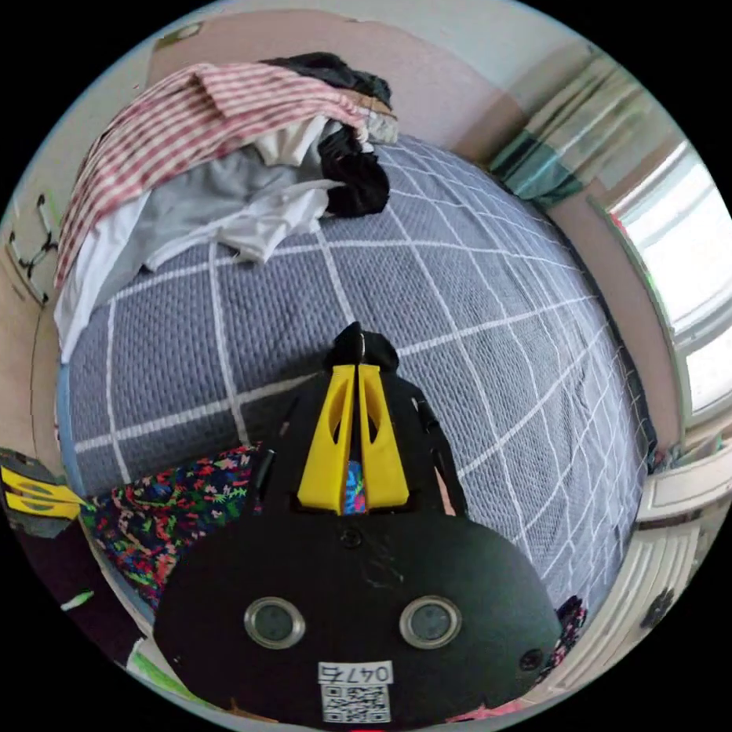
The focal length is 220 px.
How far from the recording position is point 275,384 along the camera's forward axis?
0.196 metres

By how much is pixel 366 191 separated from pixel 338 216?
2.34 inches

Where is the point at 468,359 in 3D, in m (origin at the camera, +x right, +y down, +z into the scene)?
(0.143, -0.009, 0.286)

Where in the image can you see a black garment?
(363, 347)

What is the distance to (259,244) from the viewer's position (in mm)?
212

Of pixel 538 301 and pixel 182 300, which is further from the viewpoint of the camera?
pixel 538 301

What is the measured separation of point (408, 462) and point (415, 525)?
0.078 ft

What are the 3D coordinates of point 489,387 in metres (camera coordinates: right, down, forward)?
(0.175, 0.031, 0.282)

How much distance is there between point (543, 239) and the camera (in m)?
0.679

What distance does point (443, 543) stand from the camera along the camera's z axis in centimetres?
4.1

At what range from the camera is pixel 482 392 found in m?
0.275

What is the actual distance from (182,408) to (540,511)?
51.7cm

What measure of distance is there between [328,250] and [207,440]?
255mm

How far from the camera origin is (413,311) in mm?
276

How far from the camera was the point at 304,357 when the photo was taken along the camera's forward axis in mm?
214

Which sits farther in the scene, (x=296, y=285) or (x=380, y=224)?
(x=380, y=224)

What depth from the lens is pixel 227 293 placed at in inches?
8.02

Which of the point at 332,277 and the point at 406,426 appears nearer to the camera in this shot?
the point at 406,426
